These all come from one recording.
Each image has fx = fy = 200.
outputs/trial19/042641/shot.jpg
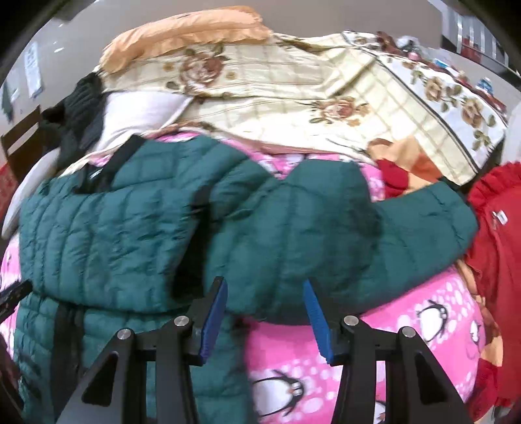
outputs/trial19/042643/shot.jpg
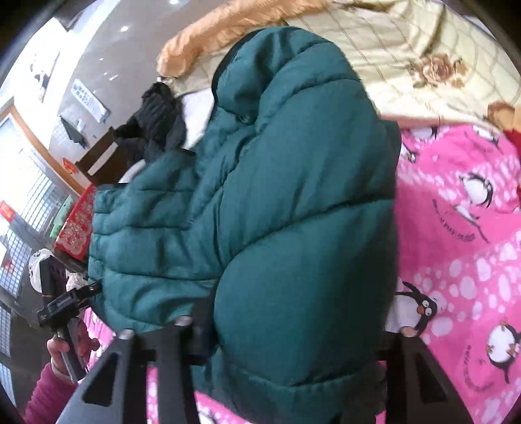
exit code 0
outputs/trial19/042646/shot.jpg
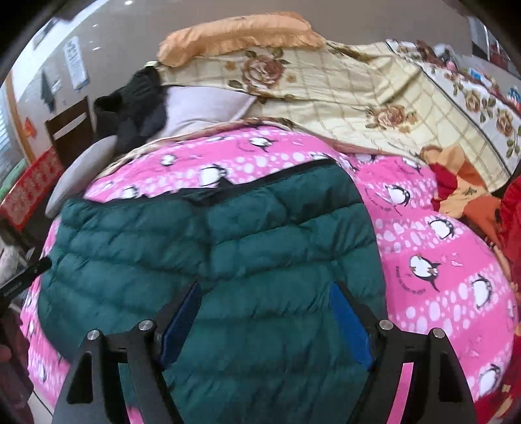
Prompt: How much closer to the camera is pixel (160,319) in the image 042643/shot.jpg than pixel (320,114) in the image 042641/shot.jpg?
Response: 511 millimetres

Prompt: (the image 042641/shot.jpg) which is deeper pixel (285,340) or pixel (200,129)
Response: Pixel (200,129)

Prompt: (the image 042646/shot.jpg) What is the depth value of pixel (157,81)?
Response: 606 millimetres

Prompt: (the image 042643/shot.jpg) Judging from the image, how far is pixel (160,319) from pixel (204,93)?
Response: 757 millimetres

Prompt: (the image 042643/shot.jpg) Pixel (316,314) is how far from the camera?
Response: 59 millimetres

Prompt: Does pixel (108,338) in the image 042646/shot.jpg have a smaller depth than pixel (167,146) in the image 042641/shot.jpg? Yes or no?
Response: Yes

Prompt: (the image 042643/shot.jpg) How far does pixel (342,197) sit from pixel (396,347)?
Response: 68 millimetres

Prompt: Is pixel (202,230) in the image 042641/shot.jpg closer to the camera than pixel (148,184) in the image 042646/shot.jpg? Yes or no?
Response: Yes

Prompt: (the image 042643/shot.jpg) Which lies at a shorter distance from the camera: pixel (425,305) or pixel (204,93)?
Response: Pixel (425,305)

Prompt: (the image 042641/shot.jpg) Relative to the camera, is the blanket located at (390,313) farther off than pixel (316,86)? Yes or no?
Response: No

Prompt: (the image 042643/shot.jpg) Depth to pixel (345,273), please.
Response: 61 millimetres

